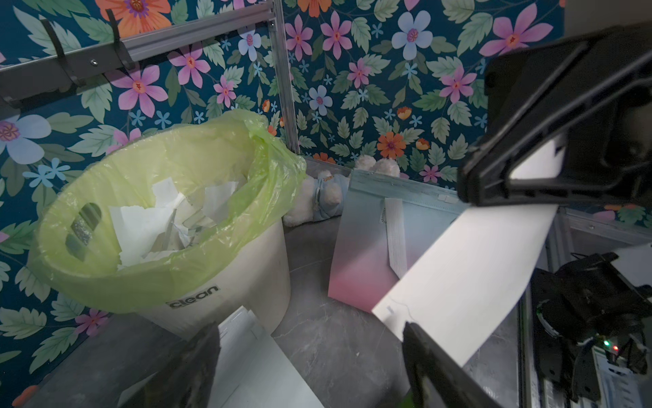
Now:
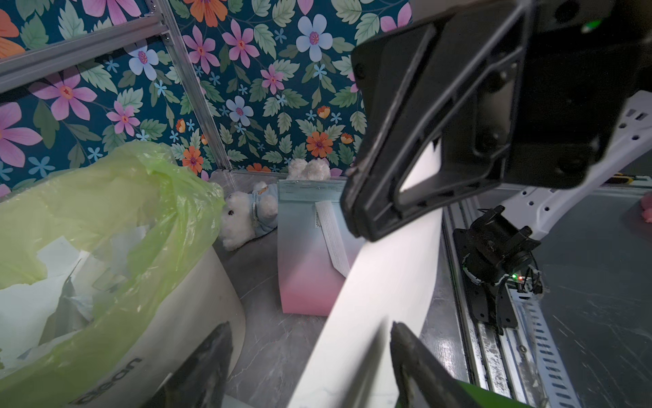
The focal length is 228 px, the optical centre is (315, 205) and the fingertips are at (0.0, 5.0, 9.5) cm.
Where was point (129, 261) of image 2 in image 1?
[218, 208]
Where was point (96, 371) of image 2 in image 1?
[190, 284]
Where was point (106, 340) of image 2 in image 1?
[204, 261]
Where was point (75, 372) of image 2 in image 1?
[179, 278]
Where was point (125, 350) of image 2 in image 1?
[212, 275]
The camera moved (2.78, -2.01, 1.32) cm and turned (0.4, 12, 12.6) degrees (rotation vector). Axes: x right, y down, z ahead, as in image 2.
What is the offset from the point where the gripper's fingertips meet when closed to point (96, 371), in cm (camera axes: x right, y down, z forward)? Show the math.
In image 1: (190, 284)
Lens distortion: small
Without the rotation = (190, 284) rotated by (-0.4, -12, -12.6) degrees = (144, 332)
Shift in x = 144 - 96 = 48 px
Pixels from centre = 144 - 315 = -171 px
Depth = (focal length × move right - pixels from centre × move ahead) / shift = (228 × 2.78 - (-171) × 1.32) / 48 = (633.84 - (-225.72)) / 48 = 859.56 / 48 = 17.9 cm
Right of the camera ≈ -17.2 cm
Down from the camera ≈ 12.2 cm
From the fingertips = (right, down, depth) - fingertips = (-17.2, 12.2, 17.9) - (0.0, 5.0, 9.5) = (-17.2, 7.2, 8.4) cm
If I closed now, would that point be between the fingertips? no
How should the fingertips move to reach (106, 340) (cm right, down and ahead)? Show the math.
In image 1: (204, 261)
Lens distortion: small
Without the rotation = (204, 261) rotated by (-0.4, -12, -12.6) degrees = (155, 302)
Shift in x = 155 - 106 = 49 px
Pixels from centre = 155 - 315 = -160 px
Depth = (focal length × move right - pixels from centre × move ahead) / shift = (228 × 2.78 - (-160) × 1.32) / 49 = (633.84 - (-211.2)) / 49 = 845.04 / 49 = 17.2 cm
Right of the camera ≈ -15.7 cm
Down from the camera ≈ 9.5 cm
From the fingertips = (right, down, depth) - fingertips = (-15.7, 9.5, 17.2) - (0.0, 5.0, 9.5) = (-15.7, 4.5, 7.7) cm
If I closed now, would that point be between the fingertips? no
